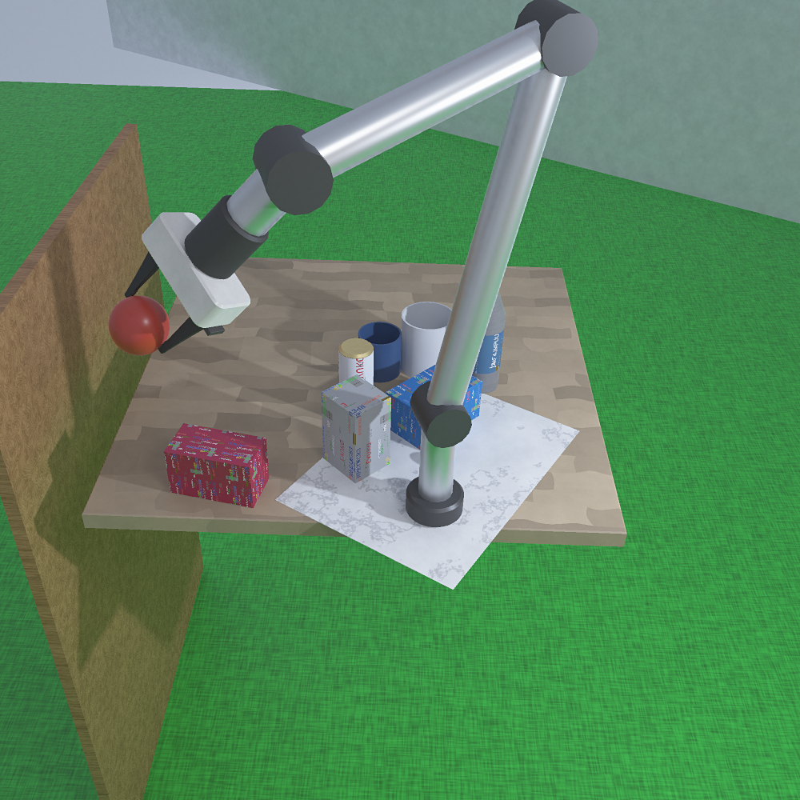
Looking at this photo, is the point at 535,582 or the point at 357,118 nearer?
the point at 357,118

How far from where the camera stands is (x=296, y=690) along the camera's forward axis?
214.1 centimetres

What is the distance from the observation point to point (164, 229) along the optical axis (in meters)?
0.895

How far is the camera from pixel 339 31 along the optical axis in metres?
5.108

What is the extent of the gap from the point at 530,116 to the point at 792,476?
2.210m

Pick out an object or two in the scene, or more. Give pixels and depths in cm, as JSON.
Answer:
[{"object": "mug", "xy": [420, 340], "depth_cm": 148.6}]

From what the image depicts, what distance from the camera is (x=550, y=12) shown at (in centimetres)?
89.8

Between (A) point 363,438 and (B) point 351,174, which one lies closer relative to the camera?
(A) point 363,438

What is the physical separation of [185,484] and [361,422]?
0.870 ft

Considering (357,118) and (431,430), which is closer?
(357,118)

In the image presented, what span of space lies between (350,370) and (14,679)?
1344 millimetres

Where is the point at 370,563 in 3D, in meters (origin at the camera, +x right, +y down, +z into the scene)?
(-0.080, 0.446, 2.468)

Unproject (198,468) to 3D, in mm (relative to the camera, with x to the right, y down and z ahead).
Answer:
(-280, 95, 1254)

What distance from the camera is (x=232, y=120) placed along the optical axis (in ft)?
16.796

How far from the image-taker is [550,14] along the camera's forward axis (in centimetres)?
89.5

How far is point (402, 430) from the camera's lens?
4.582ft

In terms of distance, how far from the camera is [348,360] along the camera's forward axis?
1355 millimetres

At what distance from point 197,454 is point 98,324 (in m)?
0.427
